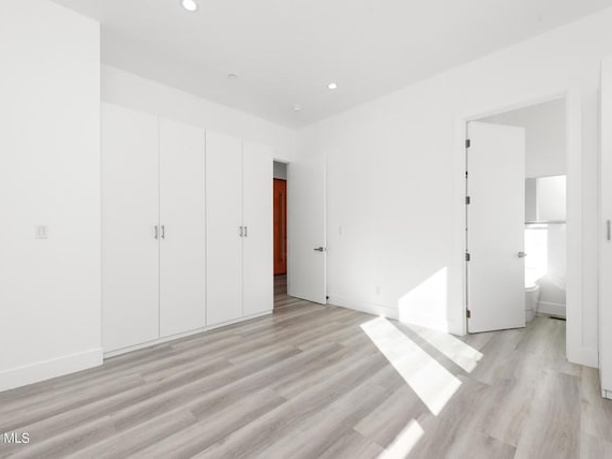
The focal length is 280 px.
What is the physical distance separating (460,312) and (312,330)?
166 centimetres

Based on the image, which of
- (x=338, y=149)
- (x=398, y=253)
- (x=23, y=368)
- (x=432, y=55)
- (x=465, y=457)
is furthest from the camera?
(x=338, y=149)

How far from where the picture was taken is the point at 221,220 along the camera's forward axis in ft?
11.4

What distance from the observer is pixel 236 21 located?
2442mm

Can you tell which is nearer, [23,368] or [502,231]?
[23,368]

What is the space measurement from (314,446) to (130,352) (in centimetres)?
216

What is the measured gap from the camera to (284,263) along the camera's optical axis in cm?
751

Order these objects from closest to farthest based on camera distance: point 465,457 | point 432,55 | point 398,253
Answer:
1. point 465,457
2. point 432,55
3. point 398,253

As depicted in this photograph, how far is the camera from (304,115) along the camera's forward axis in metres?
4.48

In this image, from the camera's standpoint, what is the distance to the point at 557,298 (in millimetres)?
3893

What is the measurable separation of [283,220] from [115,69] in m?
4.85

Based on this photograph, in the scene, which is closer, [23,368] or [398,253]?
[23,368]

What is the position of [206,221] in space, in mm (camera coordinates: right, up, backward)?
(-1194, 96, -3334)

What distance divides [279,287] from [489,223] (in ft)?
12.7

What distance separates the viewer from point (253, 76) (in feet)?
10.9

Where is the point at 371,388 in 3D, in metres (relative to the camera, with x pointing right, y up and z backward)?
(0.48, -1.18, -2.13)

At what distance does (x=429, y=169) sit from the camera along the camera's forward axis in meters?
3.45

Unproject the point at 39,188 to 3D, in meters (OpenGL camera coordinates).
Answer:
(-2.12, 0.33, -2.17)

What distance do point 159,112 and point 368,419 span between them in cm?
379

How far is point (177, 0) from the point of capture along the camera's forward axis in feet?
7.18

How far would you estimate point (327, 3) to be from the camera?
2.29 metres

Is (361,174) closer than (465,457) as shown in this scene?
No

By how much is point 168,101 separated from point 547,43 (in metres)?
4.01
